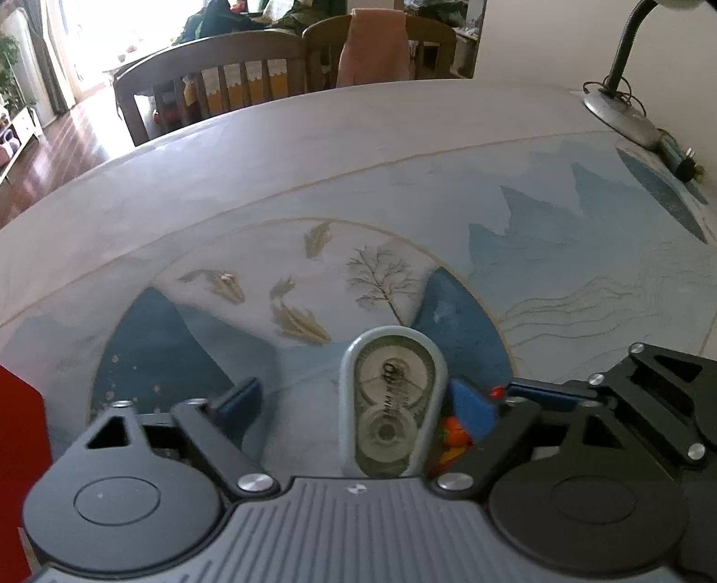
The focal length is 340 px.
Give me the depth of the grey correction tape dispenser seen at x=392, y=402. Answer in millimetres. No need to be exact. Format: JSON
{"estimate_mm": 148}
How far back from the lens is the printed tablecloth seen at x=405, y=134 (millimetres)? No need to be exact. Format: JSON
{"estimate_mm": 318}
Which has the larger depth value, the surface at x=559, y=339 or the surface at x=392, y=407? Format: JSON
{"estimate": "surface at x=559, y=339"}
